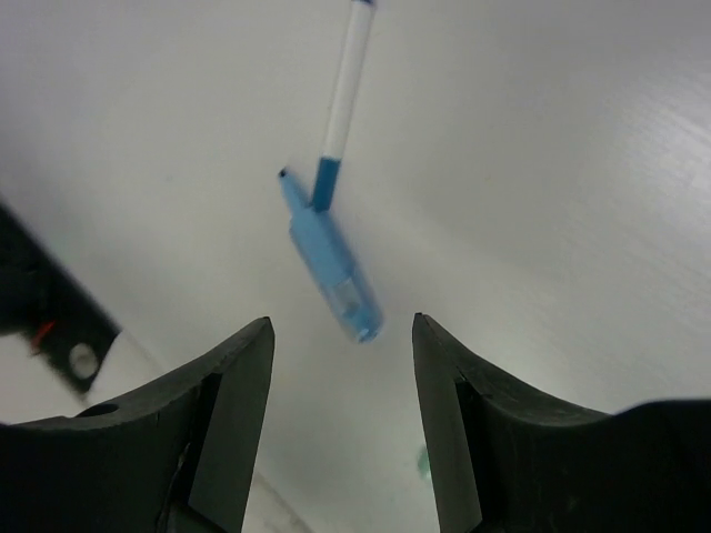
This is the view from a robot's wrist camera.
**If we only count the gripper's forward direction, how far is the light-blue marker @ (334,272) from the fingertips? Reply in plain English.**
Roughly 3.5 inches ahead of the tips.

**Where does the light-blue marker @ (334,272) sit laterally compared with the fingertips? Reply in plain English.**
Estimate: 0.3 inches to the left.

